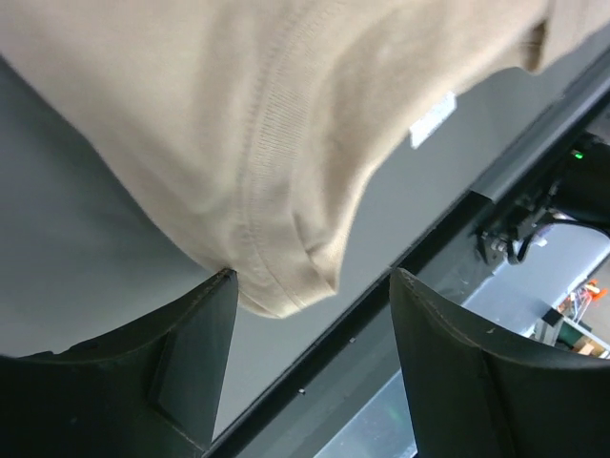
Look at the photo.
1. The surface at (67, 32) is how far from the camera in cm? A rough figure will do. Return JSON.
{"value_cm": 9}
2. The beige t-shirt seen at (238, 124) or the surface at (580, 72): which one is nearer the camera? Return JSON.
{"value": "beige t-shirt seen at (238, 124)"}
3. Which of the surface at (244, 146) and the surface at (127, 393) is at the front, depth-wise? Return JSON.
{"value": "surface at (127, 393)"}
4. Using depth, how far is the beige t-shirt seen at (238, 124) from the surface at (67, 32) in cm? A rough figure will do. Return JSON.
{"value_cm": 5}
